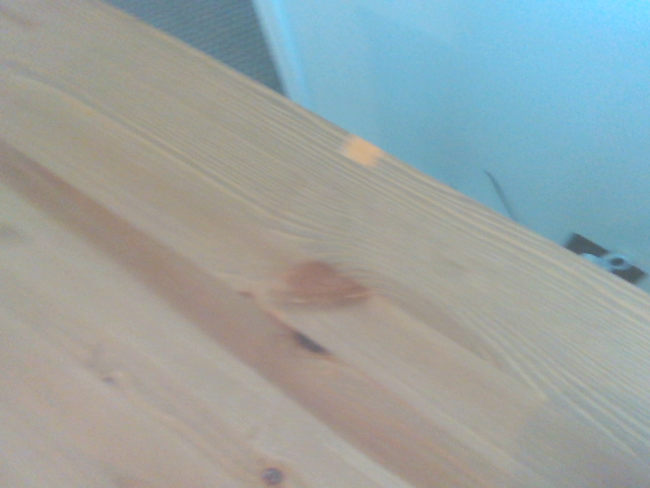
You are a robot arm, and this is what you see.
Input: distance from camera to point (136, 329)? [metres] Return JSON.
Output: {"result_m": 0.373}
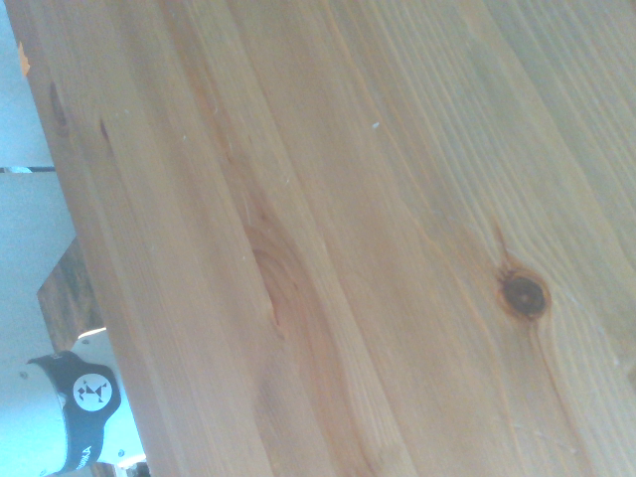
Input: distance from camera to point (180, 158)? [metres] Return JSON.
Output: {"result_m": 0.320}
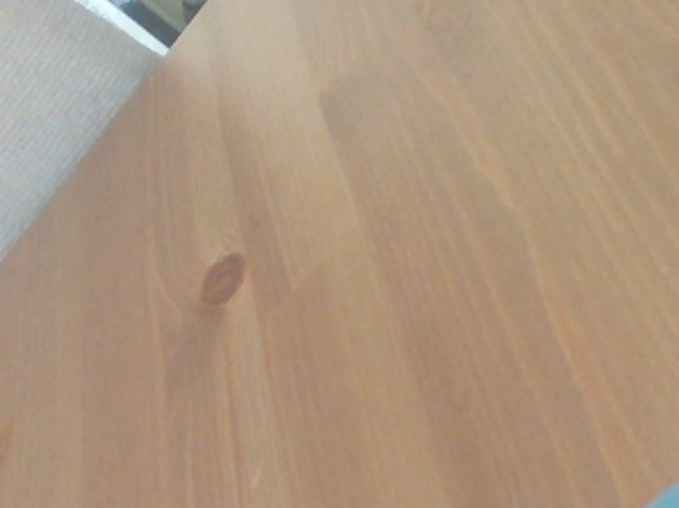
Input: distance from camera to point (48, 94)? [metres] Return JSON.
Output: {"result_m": 0.628}
